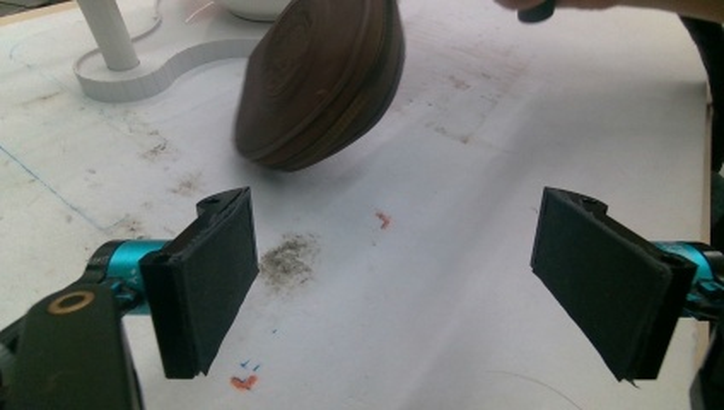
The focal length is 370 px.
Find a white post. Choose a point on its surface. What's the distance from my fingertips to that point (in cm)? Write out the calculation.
Where the fingertips would meet: pixel (393, 229), depth ≈ 11.4 cm
White post: pixel (127, 58), depth ≈ 24.8 cm
Forward = object depth − fingertip depth = 24.8 − 11.4 = 13.4 cm
Right of the fingertips ≈ -16.8 cm
Down from the fingertips ≈ -10.6 cm
Total distance = √(forward² + right² + down²) = √(13.4² + (-16.8)² + (-10.6)²) = 24.0 cm
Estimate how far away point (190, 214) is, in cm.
18.7
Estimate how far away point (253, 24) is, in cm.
31.2
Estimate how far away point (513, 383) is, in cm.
14.4
